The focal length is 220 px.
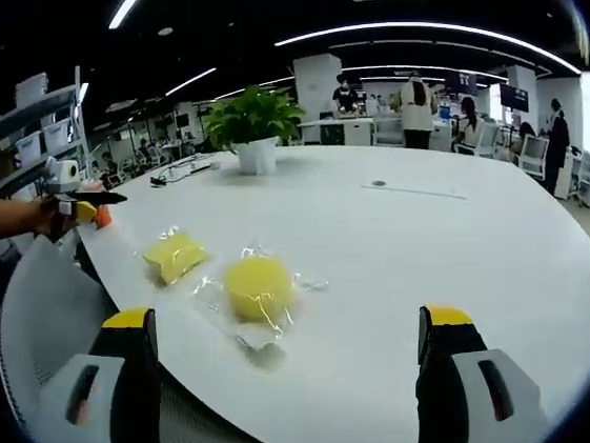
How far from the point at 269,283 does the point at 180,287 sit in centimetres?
16.4

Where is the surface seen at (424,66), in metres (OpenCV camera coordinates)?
(3.424, -3.967, 3.982)

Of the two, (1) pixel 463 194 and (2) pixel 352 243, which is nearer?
(2) pixel 352 243

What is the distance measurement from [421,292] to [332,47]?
18.903ft

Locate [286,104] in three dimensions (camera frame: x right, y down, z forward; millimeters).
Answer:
(-28, -426, 731)

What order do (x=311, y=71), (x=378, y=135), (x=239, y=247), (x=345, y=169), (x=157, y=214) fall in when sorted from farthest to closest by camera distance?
1. (x=311, y=71)
2. (x=378, y=135)
3. (x=345, y=169)
4. (x=157, y=214)
5. (x=239, y=247)

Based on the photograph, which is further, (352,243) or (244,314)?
(352,243)

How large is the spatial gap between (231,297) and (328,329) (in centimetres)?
11.4

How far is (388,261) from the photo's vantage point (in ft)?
0.988

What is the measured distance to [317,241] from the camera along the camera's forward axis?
37.5cm

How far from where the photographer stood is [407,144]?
237.7cm

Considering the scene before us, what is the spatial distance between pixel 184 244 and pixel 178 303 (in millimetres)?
109

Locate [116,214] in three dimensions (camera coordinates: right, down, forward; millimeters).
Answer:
(-738, -24, 700)

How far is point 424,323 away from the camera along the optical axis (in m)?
0.088

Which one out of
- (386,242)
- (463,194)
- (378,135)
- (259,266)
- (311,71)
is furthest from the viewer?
(311,71)

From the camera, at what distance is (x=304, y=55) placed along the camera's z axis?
4391 mm

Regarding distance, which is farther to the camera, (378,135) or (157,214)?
(378,135)

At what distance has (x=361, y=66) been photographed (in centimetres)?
468.1

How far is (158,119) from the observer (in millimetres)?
4910

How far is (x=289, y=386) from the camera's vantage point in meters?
0.162

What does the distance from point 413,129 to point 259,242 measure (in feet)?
8.573

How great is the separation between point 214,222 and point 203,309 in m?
0.272

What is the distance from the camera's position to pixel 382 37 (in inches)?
130.44
